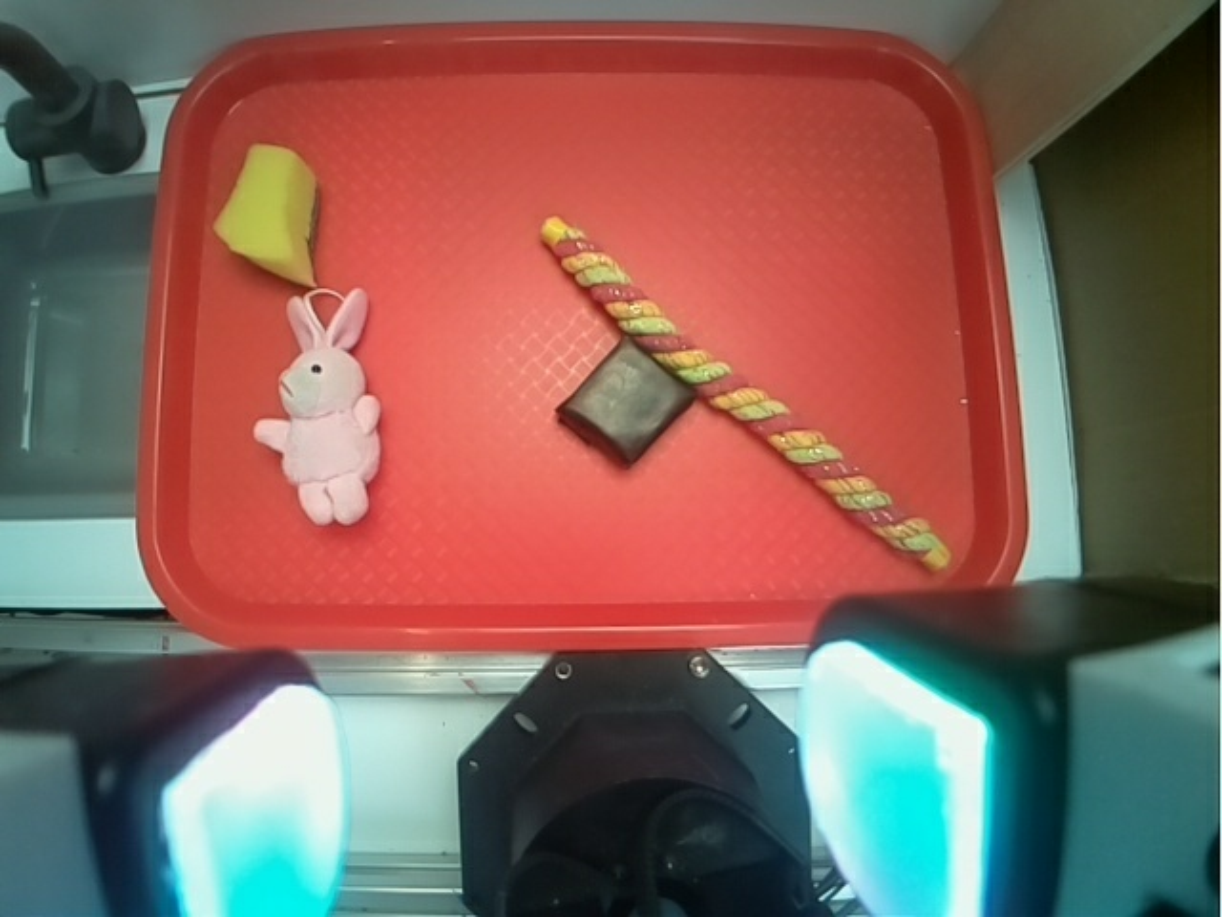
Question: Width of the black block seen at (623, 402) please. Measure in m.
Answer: About 0.047 metres

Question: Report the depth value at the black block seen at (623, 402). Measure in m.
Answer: About 0.286 metres

